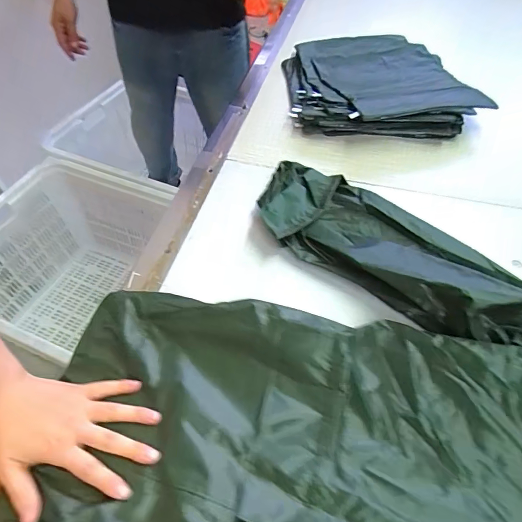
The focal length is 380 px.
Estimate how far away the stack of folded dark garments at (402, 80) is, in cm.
79.9
